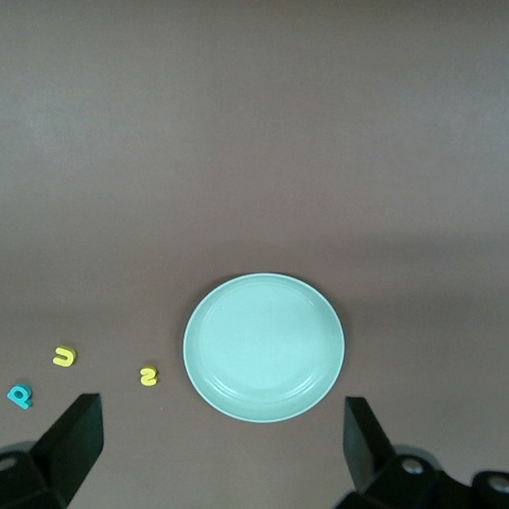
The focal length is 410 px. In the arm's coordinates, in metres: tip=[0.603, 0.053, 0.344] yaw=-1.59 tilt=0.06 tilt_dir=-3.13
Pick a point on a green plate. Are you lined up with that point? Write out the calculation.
Green plate: pixel (264, 346)
Where the gripper would land: (241, 255)
Error right in the image ≈ 0.026 m
Error up in the image ≈ -0.119 m
Image right, in the arm's axes = (cos(yaw), sin(yaw)) = (cos(-1.59), sin(-1.59)) = (-0.019, -1.000)
Image up, in the arm's axes = (-sin(yaw), cos(yaw)) = (1.000, -0.019)
Move = error right * image right + error up * image up = 0.026 * (-0.019, -1.000) + (-0.119) * (1.000, -0.019) = (-0.119, -0.024) m
Target = tip + move = (0.603, 0.053) + (-0.119, -0.024) = (0.484, 0.029) m
Distance to move = sqrt((-0.119)^2 + (-0.024)^2) = 0.121 m
Lined up (within 0.02 m)? 0.121 >= 0.02, so no
